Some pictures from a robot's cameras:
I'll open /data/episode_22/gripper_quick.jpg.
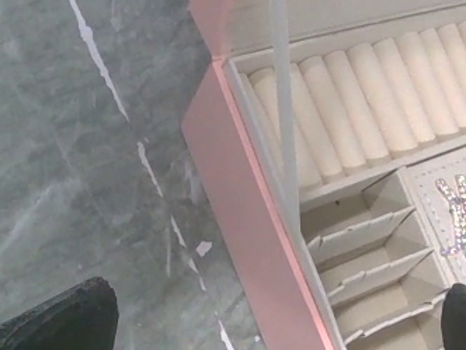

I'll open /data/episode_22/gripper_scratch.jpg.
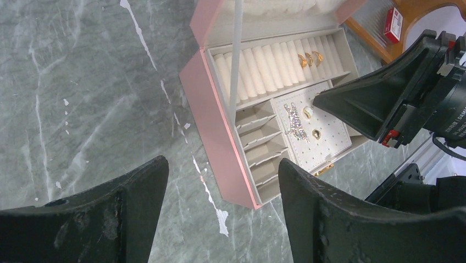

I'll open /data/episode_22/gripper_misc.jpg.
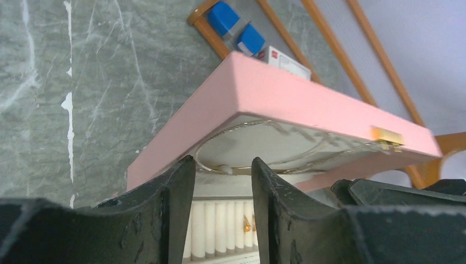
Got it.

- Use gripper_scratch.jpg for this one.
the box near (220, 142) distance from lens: 25.8 cm
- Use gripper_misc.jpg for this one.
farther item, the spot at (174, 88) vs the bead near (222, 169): the spot at (174, 88)
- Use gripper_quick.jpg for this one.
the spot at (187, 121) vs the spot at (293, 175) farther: the spot at (187, 121)
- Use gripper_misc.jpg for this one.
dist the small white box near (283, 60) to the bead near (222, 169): 27.8 cm
